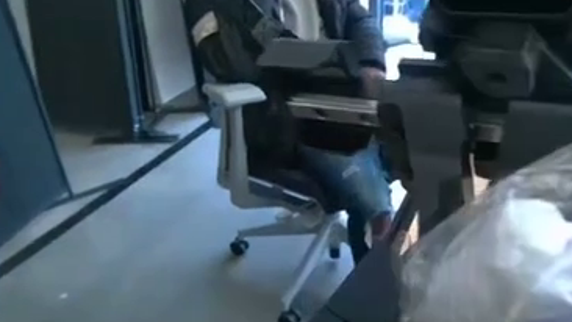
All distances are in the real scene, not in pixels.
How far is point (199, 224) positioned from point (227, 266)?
0.297m

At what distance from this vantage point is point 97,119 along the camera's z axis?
2831mm

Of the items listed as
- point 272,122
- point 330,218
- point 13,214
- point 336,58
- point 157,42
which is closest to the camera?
point 336,58

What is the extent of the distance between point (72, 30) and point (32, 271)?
1247 mm

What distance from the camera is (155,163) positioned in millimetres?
2521

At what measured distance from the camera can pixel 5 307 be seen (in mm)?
1726

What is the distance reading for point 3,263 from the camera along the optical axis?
1938 mm

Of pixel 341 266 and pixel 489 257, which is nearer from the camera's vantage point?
pixel 489 257

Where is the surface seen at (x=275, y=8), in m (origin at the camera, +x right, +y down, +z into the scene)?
(-0.019, -0.354, 1.198)

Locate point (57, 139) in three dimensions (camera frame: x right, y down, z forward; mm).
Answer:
(-1181, -108, 2850)

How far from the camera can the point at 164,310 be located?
1643mm

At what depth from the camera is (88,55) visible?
2654 millimetres

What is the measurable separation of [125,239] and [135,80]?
1045mm

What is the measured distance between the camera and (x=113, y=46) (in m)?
2.605

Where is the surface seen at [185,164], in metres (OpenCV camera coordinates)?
(-0.465, 0.020, 2.497)

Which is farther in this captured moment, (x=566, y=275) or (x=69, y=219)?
(x=69, y=219)

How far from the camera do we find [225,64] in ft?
3.904

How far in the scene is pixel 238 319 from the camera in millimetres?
1575

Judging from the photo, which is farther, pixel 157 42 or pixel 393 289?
pixel 157 42

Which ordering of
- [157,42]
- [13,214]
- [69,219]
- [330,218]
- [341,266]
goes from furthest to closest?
[157,42]
[69,219]
[13,214]
[341,266]
[330,218]

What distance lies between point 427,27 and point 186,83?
309.7cm

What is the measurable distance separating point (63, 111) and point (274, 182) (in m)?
1.809

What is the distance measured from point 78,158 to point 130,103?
0.369 meters
